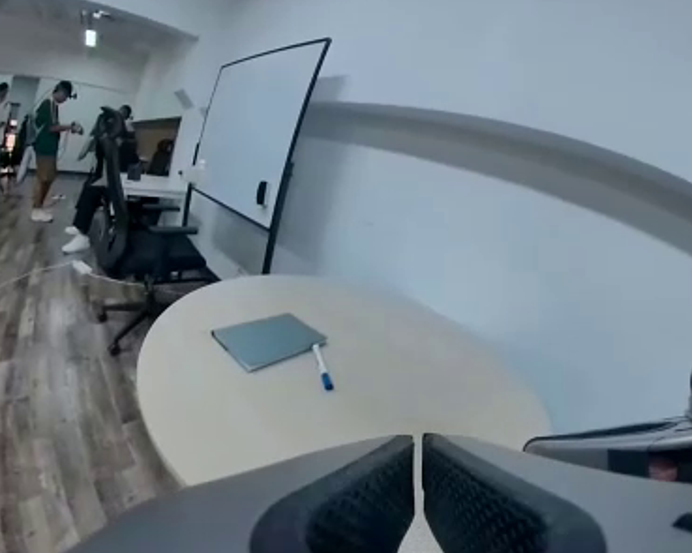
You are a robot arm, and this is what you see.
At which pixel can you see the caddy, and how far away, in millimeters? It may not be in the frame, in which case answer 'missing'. missing
Do you see a whiteboard anywhere? Write 1 for yes and 0 for no. 1
